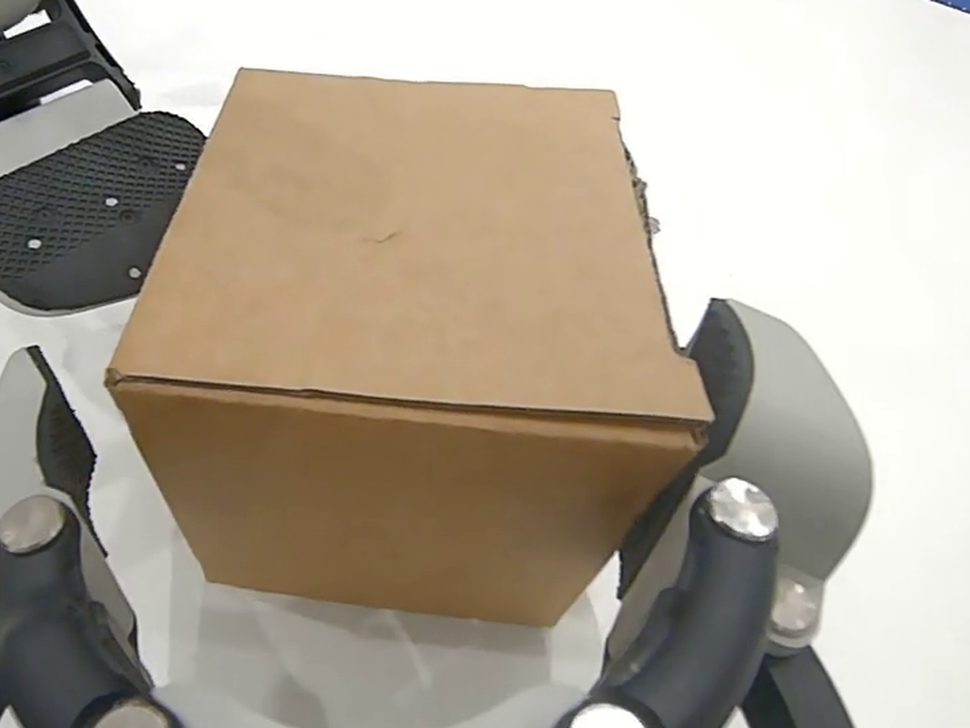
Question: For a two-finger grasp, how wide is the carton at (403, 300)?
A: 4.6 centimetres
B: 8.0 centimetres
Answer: B: 8.0 centimetres

